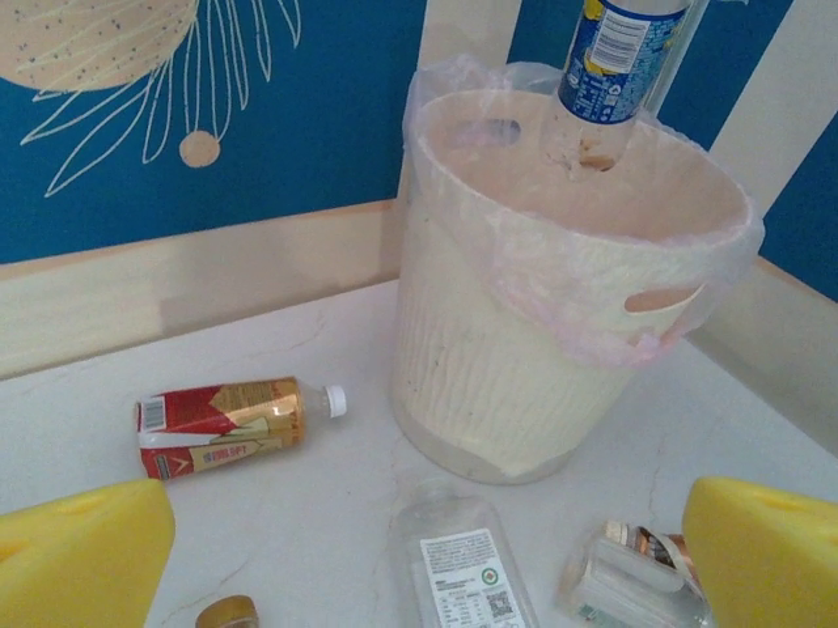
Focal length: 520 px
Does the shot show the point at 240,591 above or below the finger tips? Below
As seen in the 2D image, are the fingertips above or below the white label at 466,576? Above
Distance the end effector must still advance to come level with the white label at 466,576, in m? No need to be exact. 0.19 meters
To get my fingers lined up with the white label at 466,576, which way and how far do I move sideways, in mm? Right 32 millimeters
